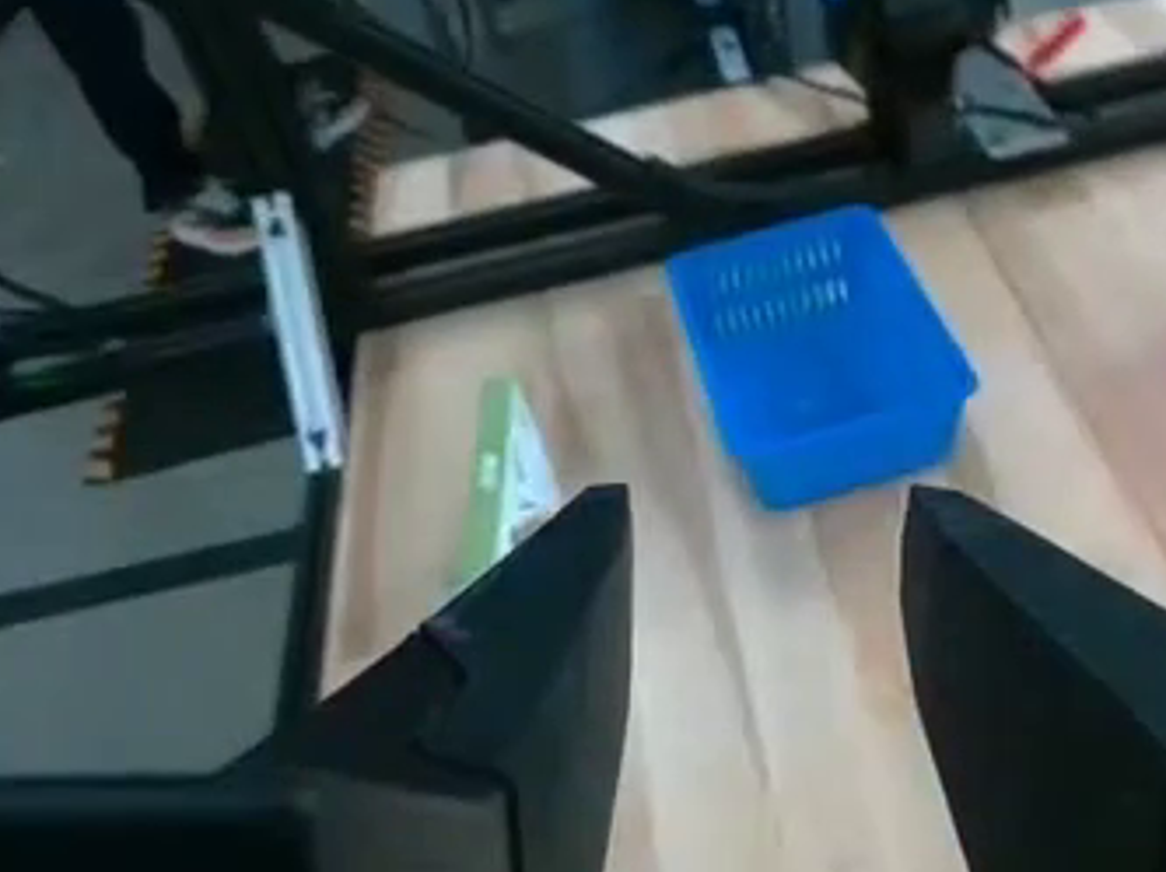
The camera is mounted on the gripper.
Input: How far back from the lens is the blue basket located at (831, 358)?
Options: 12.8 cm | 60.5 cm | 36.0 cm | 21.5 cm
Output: 60.5 cm
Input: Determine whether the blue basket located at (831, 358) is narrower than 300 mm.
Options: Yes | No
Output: Yes
